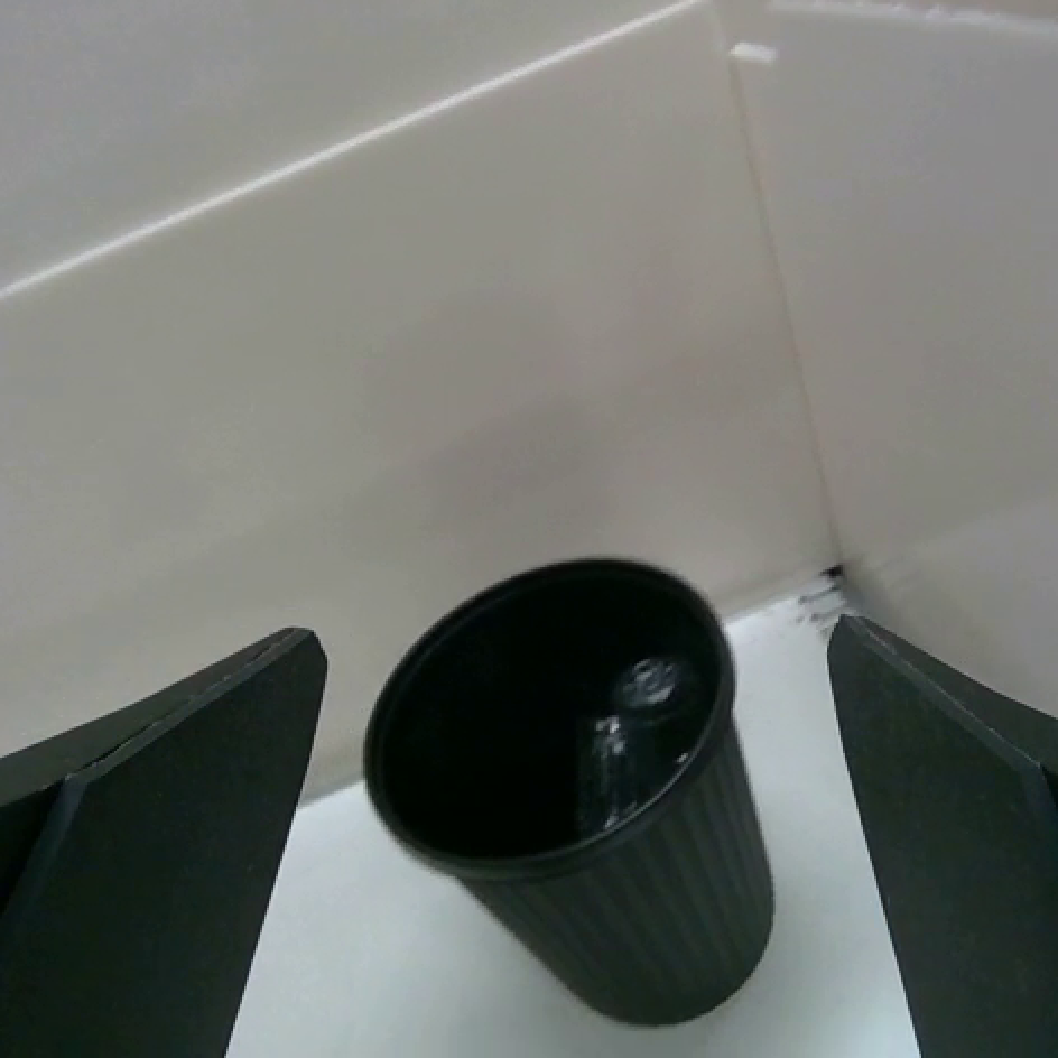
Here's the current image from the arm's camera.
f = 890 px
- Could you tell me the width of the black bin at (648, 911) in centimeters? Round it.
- approx. 20 centimetres
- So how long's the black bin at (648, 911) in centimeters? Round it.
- approx. 32 centimetres
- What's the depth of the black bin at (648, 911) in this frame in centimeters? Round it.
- approx. 52 centimetres
